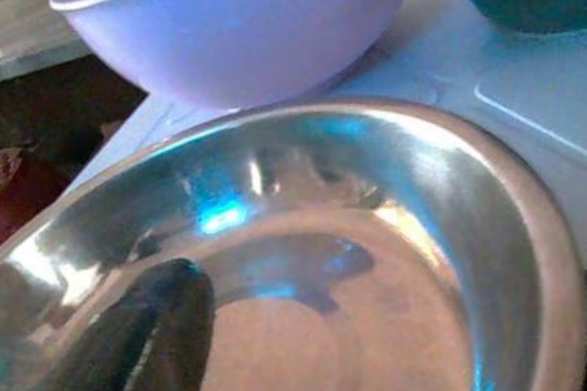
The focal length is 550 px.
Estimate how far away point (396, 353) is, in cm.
11.4
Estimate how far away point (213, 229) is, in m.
0.167
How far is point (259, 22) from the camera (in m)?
0.161
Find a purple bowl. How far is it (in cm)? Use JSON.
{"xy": [224, 24], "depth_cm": 16.1}
